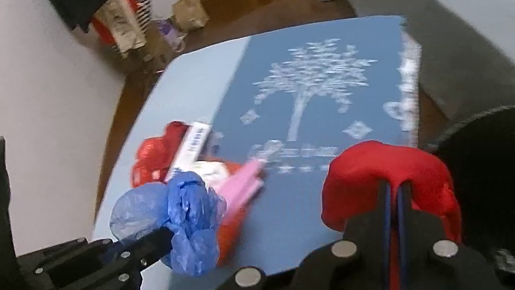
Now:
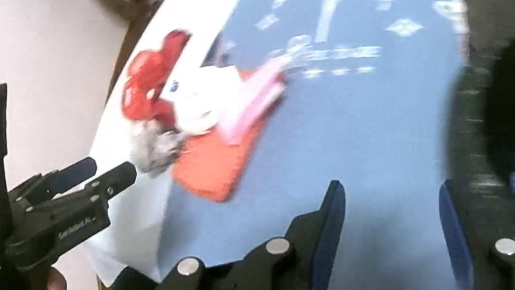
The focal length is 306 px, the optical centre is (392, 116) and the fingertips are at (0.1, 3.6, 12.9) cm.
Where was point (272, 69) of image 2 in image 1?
[254, 166]
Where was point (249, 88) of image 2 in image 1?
[236, 181]
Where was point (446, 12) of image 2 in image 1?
[395, 112]
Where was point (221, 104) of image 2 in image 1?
[214, 195]
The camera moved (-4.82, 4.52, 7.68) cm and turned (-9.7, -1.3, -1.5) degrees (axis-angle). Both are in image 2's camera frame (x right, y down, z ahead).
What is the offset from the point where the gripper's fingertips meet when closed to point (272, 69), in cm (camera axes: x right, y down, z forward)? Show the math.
Match in image 1: (254, 166)
Lens distortion: too large to triangulate
Depth by eye ≈ 27.2 cm
Right of the camera ≈ -11.4 cm
Down from the camera ≈ -4.4 cm
From the fingertips = (right, down, depth) − fingertips = (-11.4, -4.4, 27.2) − (0.1, 3.6, 12.9) = (-11.5, -8.0, 14.3) cm
Between the fingers? no
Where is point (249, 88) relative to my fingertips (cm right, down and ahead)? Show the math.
Match in image 1: (236, 181)
Lens distortion: too large to triangulate
Depth by eye ≈ 26.5 cm
Right of the camera ≈ -13.5 cm
Down from the camera ≈ -2.6 cm
From the fingertips = (right, down, depth) − fingertips = (-13.5, -2.6, 26.5) − (0.1, 3.6, 12.9) = (-13.6, -6.2, 13.6) cm
Between the fingers? no
